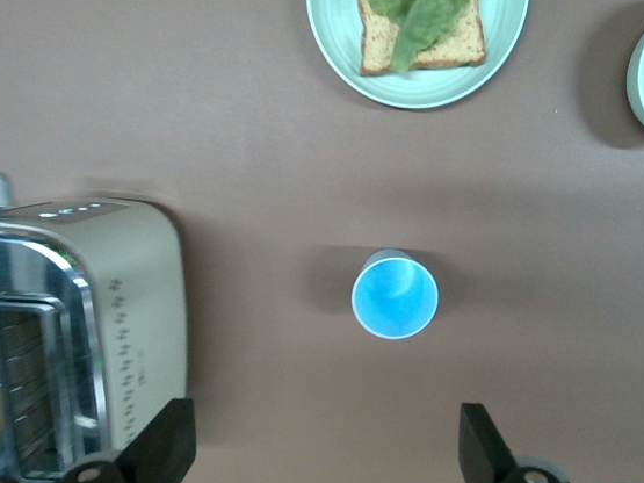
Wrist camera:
To tow the cup at (395, 289) farther from the toaster at (86, 333), which way should the robot drag it, left or right?
=> Right
To set a cup down right next to the toaster at (86, 333), which side of the image should it go on, left or right?
=> Left
Moving at the same steady speed straight from the camera, which could the gripper reach last, the toaster at (86, 333) or the cup at (395, 289)?
=> The cup
